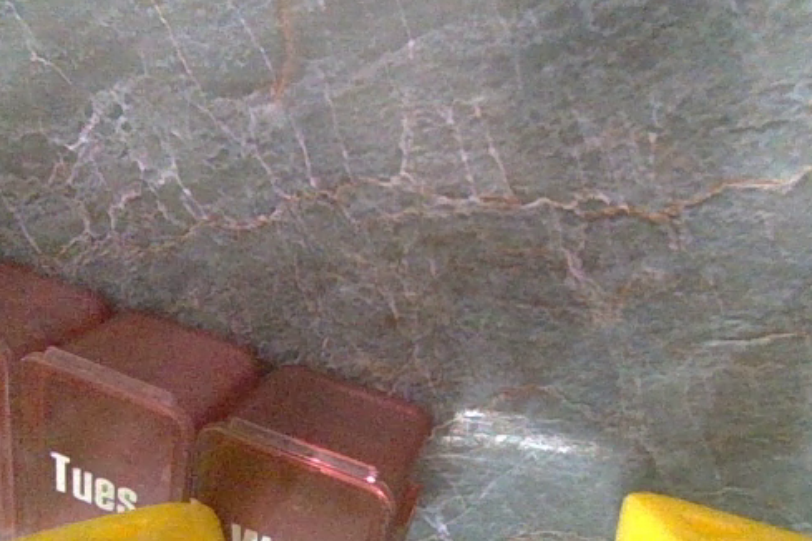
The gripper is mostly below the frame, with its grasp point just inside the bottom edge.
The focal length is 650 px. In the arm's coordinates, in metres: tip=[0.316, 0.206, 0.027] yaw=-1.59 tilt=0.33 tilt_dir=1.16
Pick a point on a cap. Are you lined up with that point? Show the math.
Cap: at (117, 402)
Spot straight below the gripper: (412, 524)
Offset right in the image ≈ -0.038 m
Offset up in the image ≈ 0.019 m
Image right, in the arm's axes = (cos(yaw), sin(yaw)) = (cos(-1.59), sin(-1.59)) = (-0.019, -1.000)
Image up, in the arm's axes = (-sin(yaw), cos(yaw)) = (1.000, -0.019)
Move = offset right × image right + offset up × image up = -0.038 × (-0.019, -1.000) + 0.019 × (1.000, -0.019) = (0.020, 0.038) m
Goal = tip + move = (0.316, 0.206) + (0.020, 0.038) = (0.336, 0.244) m
Length of the move = √(0.020² + 0.038²) = 0.043 m
Lined up (within 0.02 m)? 0.043 ≥ 0.02, so no
